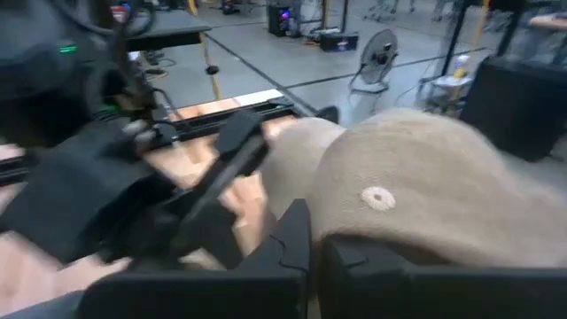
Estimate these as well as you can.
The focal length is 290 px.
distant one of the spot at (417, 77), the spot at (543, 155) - The spot at (417, 77)
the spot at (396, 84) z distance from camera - 313 cm
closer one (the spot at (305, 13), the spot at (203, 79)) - The spot at (203, 79)
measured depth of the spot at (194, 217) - 16 cm
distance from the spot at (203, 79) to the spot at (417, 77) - 246 cm
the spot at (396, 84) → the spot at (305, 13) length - 225 cm
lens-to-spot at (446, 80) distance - 275 cm
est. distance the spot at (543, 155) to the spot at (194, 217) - 257 cm
